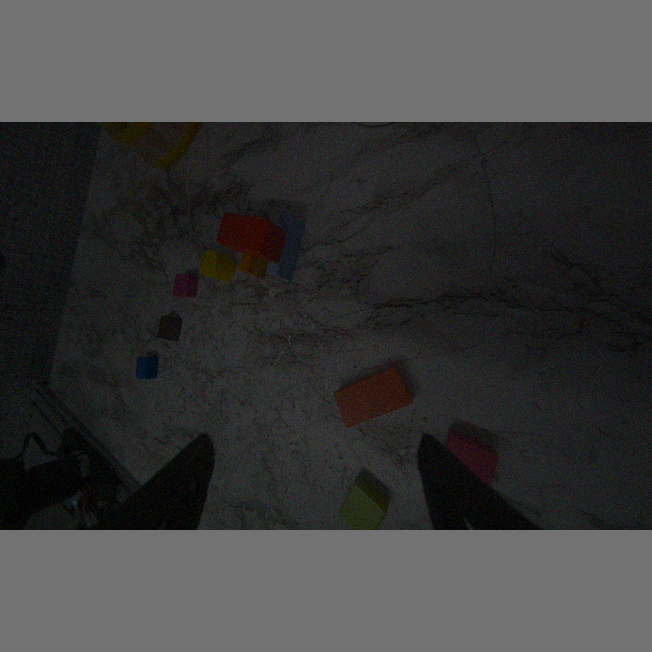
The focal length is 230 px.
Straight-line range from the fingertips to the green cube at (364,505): 5.3 inches.
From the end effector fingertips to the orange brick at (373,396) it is 4.2 inches.
